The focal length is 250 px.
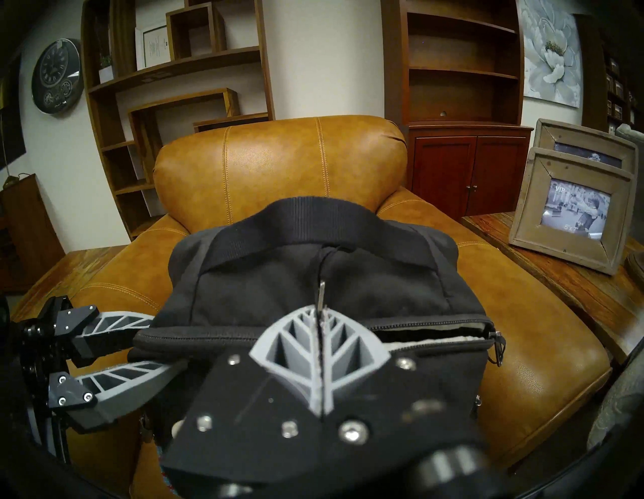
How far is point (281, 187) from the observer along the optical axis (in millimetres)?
688

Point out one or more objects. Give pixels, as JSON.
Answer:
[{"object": "zipper", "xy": [209, 337]}]

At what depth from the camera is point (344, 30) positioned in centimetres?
135.4

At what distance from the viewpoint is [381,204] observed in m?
0.778

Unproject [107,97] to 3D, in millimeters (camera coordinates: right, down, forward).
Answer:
(-1367, -949, 1272)

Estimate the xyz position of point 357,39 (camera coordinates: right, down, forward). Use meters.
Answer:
(0.247, -1.292, 1.388)

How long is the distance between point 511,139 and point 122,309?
201.3 cm

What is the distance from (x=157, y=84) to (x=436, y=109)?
1.889m

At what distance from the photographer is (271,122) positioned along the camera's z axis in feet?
2.475

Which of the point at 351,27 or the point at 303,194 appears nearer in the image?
the point at 303,194

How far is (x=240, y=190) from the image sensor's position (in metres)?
0.686

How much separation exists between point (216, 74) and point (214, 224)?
1275mm

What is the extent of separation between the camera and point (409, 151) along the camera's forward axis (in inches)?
53.44

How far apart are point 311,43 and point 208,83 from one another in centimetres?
69.4

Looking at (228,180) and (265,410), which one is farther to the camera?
(228,180)

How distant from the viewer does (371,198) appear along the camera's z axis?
29.08 inches

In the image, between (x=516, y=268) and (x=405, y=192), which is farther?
(x=405, y=192)

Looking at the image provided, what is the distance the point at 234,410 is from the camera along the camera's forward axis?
57 mm
